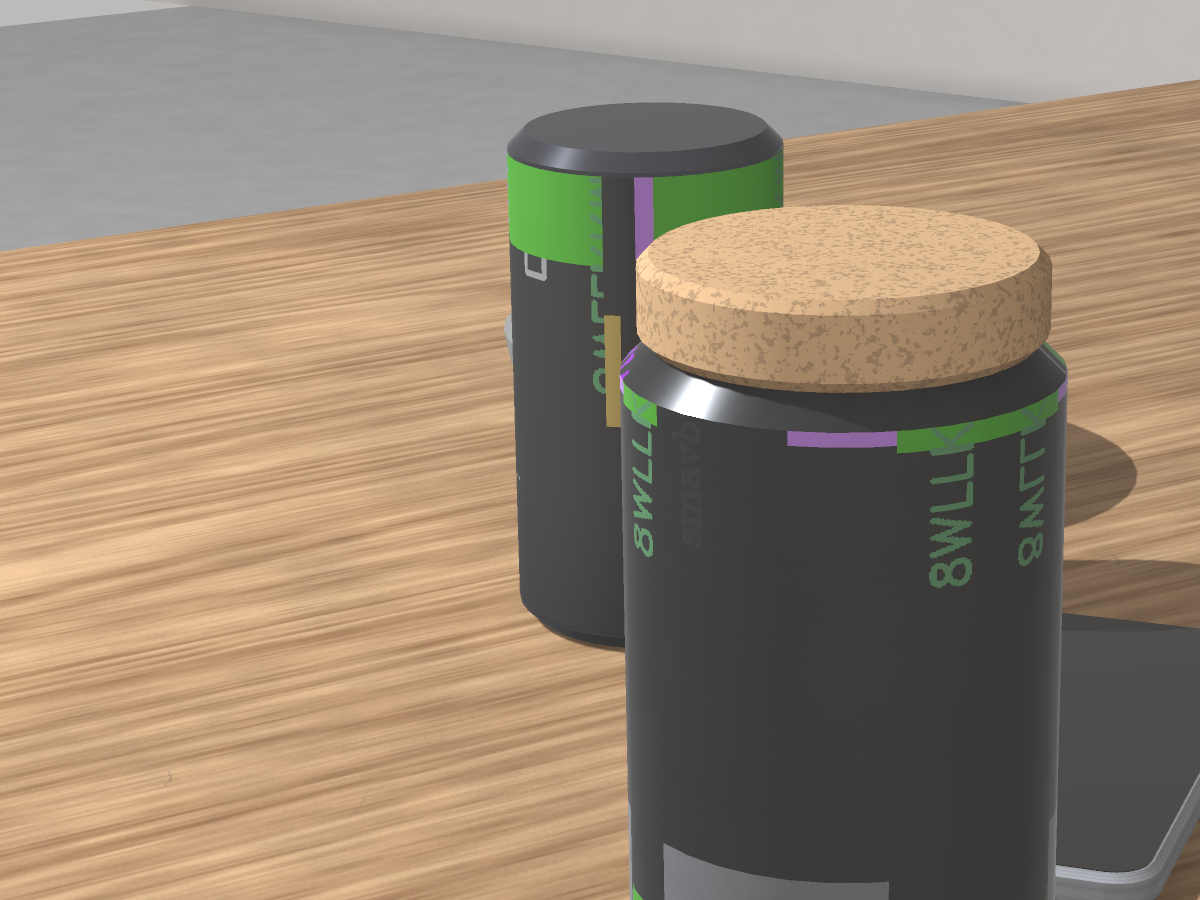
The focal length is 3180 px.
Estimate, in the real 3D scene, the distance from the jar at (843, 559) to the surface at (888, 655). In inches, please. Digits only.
0.7
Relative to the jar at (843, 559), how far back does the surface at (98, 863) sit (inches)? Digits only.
6.2
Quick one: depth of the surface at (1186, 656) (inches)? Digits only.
28.9
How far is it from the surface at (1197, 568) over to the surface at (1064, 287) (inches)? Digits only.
11.2
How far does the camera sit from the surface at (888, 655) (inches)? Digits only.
19.9
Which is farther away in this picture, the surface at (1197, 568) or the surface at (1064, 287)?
surface at (1064, 287)
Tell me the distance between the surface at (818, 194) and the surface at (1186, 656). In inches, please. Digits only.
20.3
